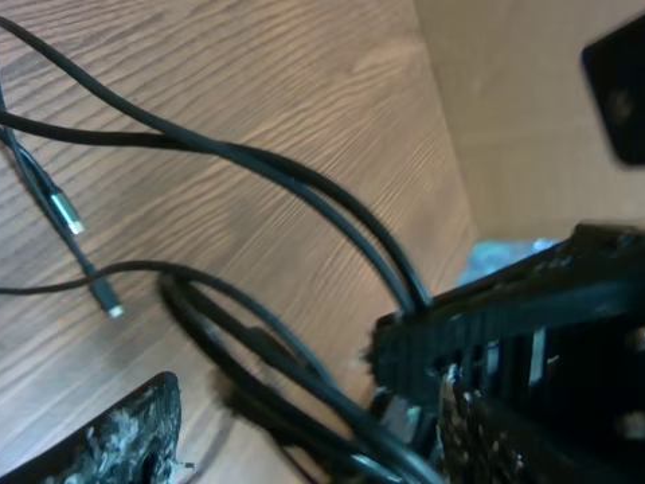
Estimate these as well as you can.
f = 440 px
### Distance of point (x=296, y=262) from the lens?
46.4 cm

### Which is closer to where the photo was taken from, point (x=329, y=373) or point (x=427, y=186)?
Point (x=329, y=373)

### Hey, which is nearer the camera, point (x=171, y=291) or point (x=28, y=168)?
Point (x=28, y=168)

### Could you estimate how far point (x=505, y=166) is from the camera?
80.1 cm

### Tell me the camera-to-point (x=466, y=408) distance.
8.2 cm

